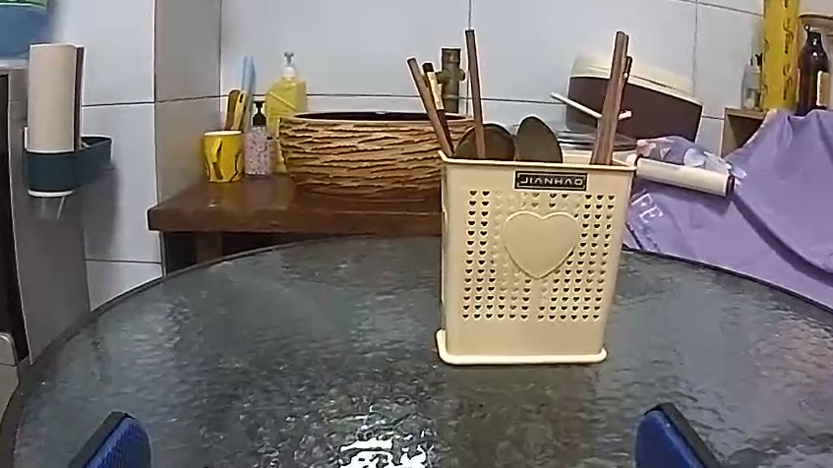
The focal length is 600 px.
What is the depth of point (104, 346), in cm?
45.8
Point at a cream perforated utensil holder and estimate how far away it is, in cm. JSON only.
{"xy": [530, 249], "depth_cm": 43.0}
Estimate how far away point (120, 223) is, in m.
1.061
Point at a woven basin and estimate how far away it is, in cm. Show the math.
Pixel: (377, 156)
Edges: (359, 113), (359, 195)
Apparent size = 195 − 113 = 82 px
Actual size ≈ 14.0 cm
Distance = focal length × actual size ÷ apparent size = 600 × 14.0 ÷ 82 = 102.4 cm
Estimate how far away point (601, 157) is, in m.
0.465
